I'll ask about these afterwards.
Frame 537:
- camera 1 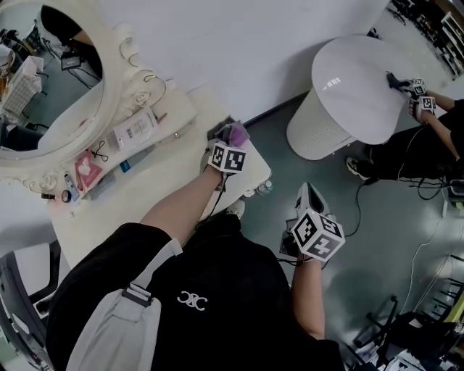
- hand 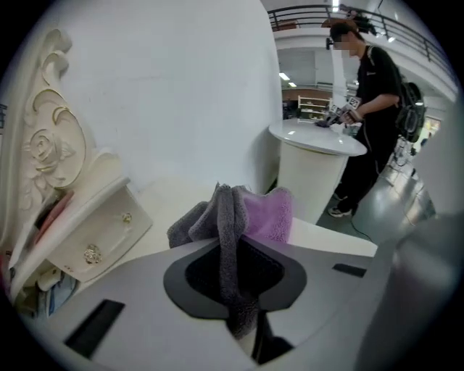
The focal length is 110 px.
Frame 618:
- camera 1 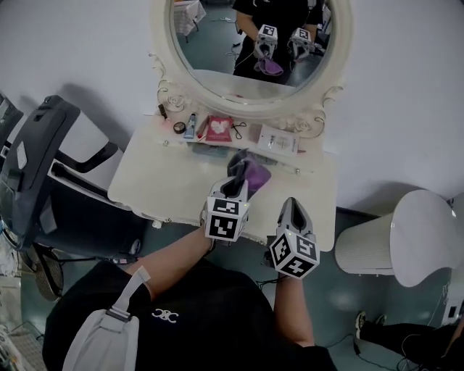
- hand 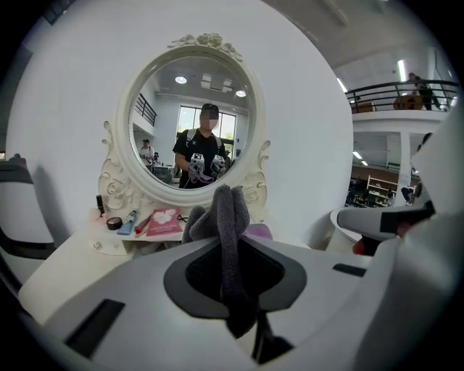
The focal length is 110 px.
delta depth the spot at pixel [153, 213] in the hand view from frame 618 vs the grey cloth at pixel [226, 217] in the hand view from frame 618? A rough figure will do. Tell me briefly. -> Around 19 cm, I think.
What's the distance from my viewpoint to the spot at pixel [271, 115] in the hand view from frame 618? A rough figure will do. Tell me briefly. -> 42 cm or so.
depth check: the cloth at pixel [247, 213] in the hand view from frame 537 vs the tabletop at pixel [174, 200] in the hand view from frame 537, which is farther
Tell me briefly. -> The farther one is the tabletop.
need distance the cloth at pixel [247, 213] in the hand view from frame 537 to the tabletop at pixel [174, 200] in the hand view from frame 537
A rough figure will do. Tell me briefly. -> The distance is about 15 cm.
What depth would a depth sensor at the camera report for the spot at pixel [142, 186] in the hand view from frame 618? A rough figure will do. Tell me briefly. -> I'd estimate 29 cm.
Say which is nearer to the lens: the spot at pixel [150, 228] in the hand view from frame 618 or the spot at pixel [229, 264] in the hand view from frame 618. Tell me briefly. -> The spot at pixel [229, 264] in the hand view from frame 618 is closest.
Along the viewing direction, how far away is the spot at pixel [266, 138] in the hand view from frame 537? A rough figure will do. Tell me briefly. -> Roughly 77 cm.
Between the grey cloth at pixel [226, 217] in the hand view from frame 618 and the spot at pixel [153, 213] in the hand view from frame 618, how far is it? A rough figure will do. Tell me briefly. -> It's about 31 cm.
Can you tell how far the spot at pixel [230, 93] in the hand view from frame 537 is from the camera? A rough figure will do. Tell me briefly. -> Roughly 37 cm from the viewpoint.
